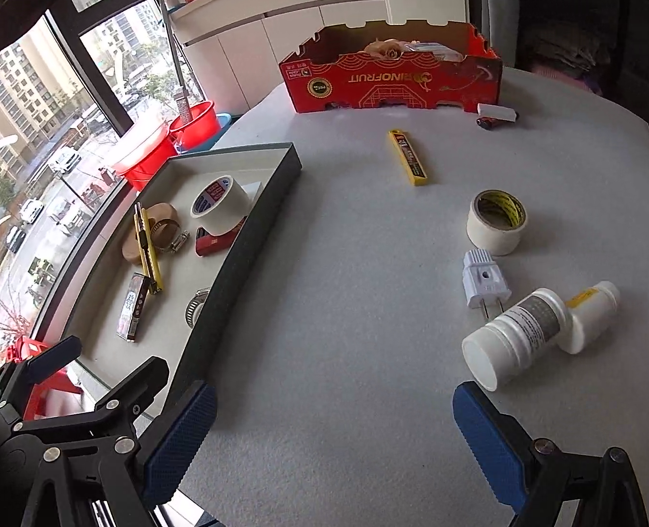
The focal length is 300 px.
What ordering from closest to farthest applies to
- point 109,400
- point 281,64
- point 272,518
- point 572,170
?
point 109,400 → point 272,518 → point 572,170 → point 281,64

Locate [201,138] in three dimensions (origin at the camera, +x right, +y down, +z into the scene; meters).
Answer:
(-0.649, -0.674, 1.385)

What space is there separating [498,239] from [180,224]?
0.324 m

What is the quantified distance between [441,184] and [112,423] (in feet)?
1.002

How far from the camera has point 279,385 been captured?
196 mm

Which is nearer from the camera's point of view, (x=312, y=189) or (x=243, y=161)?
(x=312, y=189)

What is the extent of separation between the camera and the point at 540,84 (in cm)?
36.5

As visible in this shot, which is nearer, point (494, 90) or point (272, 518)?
point (272, 518)

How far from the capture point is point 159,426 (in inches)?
2.83

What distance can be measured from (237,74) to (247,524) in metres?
1.706

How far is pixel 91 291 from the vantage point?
275 mm

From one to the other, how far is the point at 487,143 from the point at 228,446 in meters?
0.393

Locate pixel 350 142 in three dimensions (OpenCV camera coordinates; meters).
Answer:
(0.030, -0.146, 0.335)

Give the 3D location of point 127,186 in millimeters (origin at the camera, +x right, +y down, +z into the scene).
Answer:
(-1065, -453, 1327)

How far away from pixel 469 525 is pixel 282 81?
1.601 metres

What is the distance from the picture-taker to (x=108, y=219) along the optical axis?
1.259m

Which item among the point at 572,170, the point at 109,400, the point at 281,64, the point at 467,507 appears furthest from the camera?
the point at 281,64

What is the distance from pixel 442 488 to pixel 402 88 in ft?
1.387

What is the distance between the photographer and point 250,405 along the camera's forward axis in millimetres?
192

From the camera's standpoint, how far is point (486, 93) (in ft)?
0.977

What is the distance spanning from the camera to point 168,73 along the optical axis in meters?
1.331

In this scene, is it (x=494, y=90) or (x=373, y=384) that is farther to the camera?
(x=494, y=90)

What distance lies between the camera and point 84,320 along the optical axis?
26.4 cm
